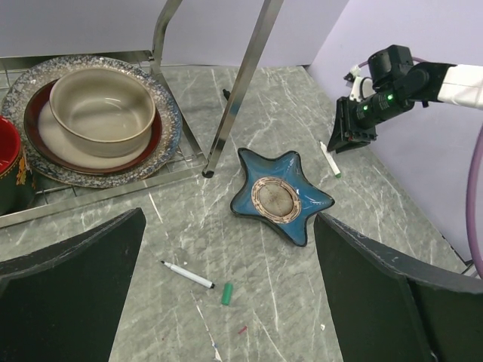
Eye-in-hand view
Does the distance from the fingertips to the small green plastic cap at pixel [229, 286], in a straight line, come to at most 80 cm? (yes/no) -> yes
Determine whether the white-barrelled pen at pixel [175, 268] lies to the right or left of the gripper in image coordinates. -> left
